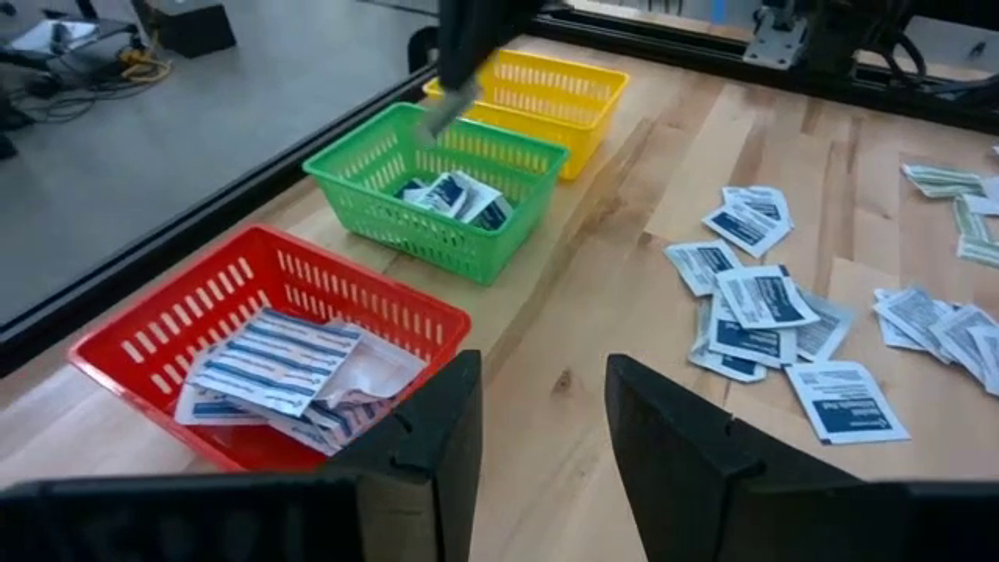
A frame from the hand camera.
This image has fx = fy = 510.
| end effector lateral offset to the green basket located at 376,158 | left by 11.0 cm |
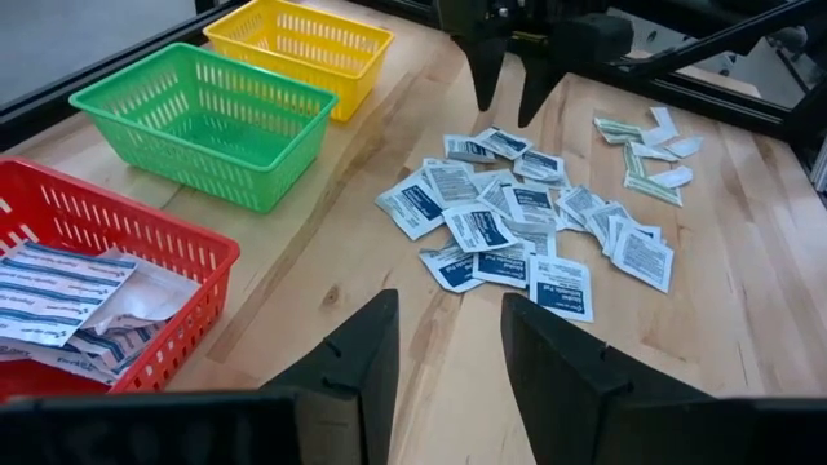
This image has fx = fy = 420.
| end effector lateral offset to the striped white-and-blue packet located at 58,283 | left by 20.1 cm |
